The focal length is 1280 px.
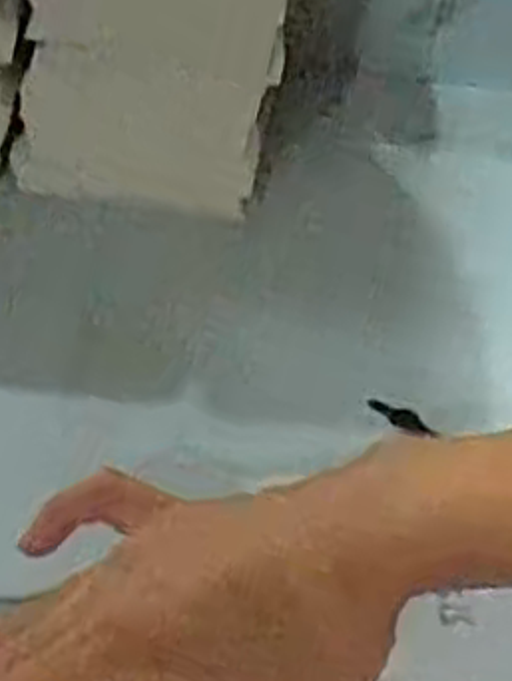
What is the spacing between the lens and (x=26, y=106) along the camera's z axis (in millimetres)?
546

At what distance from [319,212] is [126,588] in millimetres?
286

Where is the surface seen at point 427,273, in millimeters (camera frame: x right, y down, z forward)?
(74, -29, 562)

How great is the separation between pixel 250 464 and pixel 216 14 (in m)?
0.196

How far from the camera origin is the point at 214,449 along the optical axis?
1.469 feet

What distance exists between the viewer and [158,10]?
520mm

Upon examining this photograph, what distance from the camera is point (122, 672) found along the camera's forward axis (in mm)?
321

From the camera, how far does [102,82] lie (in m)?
0.533

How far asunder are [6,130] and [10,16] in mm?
53

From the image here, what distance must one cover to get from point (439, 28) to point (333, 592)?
1.371 ft

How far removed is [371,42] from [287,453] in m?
0.297

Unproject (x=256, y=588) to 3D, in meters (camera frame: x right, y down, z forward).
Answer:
(0.000, 0.063, 0.320)

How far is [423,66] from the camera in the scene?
0.686 meters

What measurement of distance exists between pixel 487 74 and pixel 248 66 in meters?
0.185

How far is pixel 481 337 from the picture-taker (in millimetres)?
531

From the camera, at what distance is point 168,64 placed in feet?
1.755

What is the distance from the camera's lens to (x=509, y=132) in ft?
2.167

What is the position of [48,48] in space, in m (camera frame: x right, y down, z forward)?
(-0.086, -0.121, 0.527)
